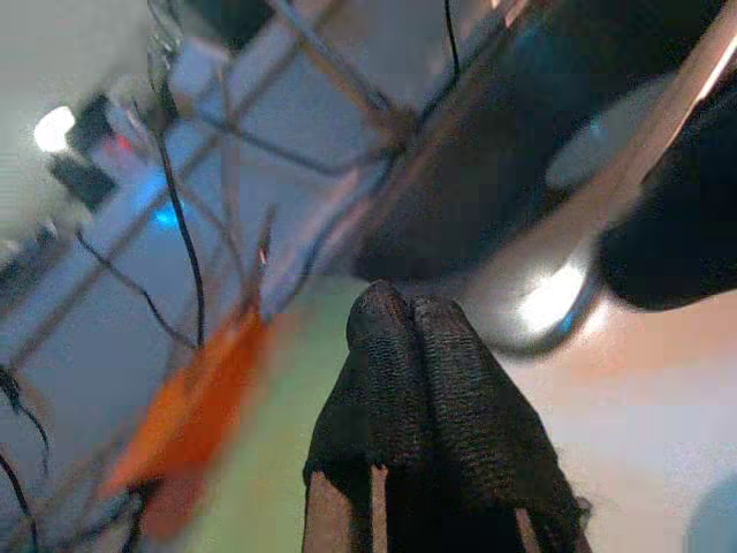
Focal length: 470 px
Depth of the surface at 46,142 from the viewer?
22.8 in
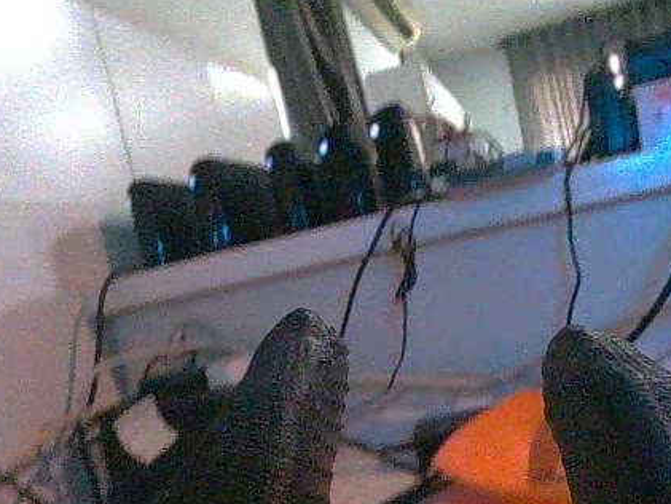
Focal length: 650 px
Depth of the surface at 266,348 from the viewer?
3.6 in
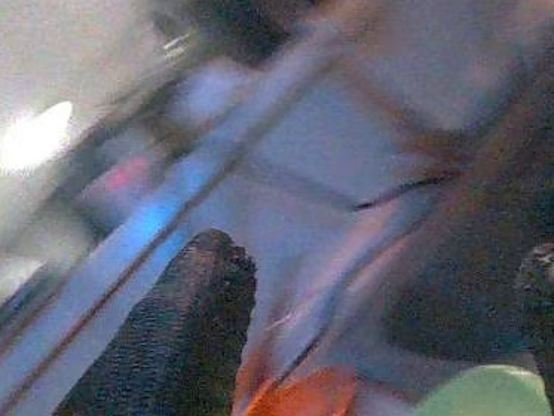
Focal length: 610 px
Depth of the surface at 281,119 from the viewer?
26.1 in
